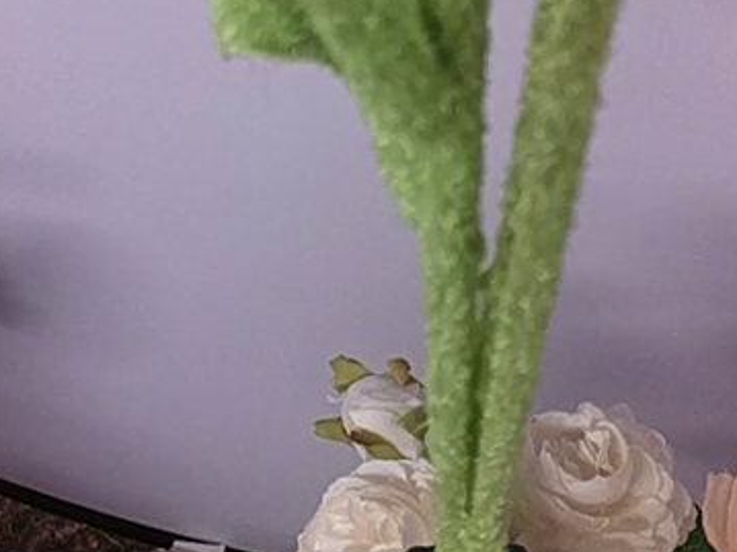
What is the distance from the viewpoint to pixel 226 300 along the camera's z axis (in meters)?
0.577

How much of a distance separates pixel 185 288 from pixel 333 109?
20.7cm

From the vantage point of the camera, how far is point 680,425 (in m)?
0.543

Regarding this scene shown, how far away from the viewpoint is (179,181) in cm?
53.3

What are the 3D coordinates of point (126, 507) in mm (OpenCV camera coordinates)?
(-283, 268, 756)

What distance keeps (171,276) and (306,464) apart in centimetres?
21.8

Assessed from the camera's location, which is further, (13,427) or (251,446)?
(13,427)

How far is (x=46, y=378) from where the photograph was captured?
68.1cm

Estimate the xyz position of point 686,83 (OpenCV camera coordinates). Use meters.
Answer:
(0.207, -0.125, 0.414)

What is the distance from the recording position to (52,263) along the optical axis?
0.606 meters

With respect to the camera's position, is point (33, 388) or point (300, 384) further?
point (33, 388)

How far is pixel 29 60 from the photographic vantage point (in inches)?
20.20

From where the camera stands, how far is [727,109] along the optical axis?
41.5cm

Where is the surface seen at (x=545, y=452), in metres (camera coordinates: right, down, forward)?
(0.056, 0.058, 0.219)

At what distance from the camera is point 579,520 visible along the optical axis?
0.665ft

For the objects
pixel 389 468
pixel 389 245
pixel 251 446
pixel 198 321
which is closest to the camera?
pixel 389 468

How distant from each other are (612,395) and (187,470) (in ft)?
1.399

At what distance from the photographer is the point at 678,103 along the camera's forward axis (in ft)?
1.384

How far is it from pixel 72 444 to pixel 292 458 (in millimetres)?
266

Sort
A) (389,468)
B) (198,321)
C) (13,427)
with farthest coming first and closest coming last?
(13,427), (198,321), (389,468)

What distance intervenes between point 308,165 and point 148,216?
15.0cm

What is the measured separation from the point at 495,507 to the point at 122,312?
1.949 ft

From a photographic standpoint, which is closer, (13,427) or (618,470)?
(618,470)
